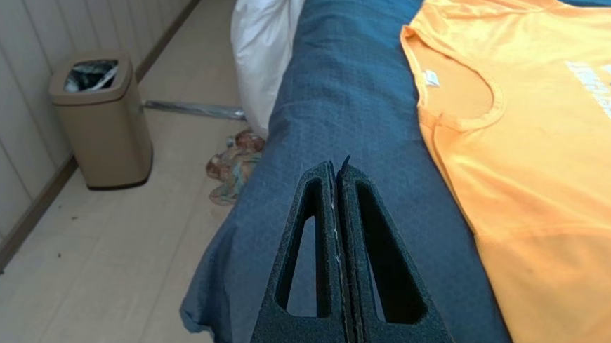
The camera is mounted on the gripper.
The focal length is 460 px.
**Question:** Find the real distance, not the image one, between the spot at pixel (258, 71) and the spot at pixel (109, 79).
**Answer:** About 37.5 cm, straight-line.

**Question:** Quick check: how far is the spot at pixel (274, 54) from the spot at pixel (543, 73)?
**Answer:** Estimated: 59.3 cm.

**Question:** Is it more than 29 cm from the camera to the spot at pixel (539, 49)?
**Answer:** Yes.

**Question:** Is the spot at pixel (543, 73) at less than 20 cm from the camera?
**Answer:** No.

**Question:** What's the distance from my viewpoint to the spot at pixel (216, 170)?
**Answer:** The depth is 120.7 cm.

